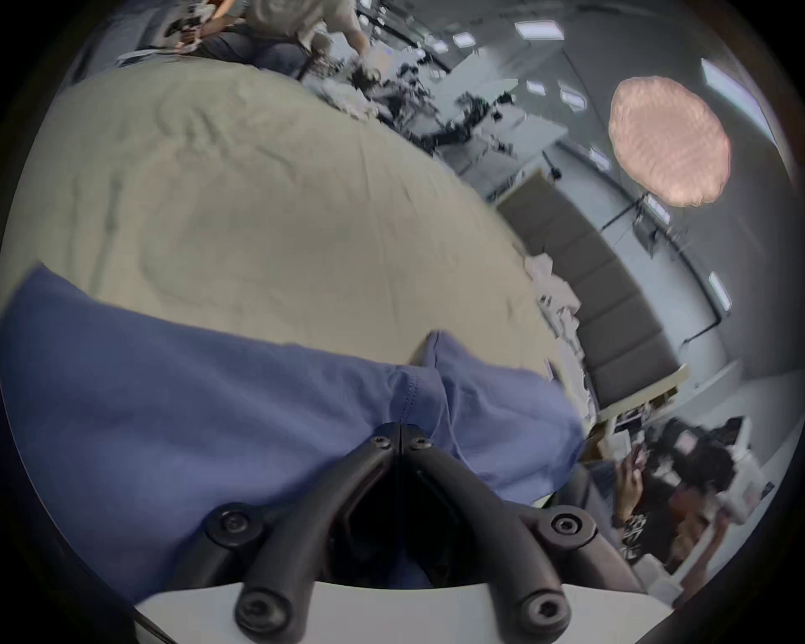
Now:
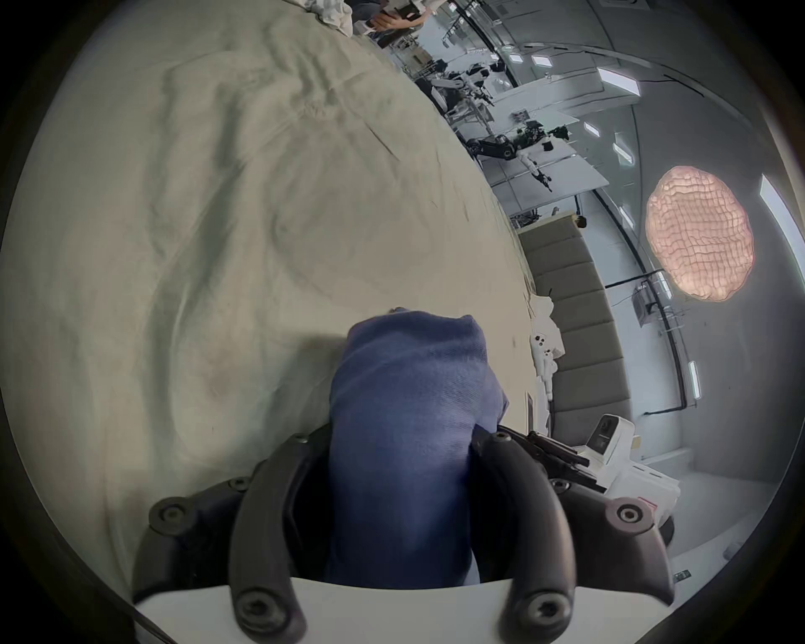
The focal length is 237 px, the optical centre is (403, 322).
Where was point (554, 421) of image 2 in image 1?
[595, 379]
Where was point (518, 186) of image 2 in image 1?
[485, 164]
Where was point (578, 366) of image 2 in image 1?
[600, 314]
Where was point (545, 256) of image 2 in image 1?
[528, 217]
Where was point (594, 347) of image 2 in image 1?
[609, 289]
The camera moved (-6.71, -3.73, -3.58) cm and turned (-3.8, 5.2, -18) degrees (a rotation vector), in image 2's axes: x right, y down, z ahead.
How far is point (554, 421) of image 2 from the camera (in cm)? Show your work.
In image 1: (595, 379)
Lens distortion: too large to triangulate
Depth by eye ≈ 76.0 cm
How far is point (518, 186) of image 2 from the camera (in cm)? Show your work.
In image 1: (485, 164)
Lens distortion: too large to triangulate
Depth by eye ≈ 267.6 cm
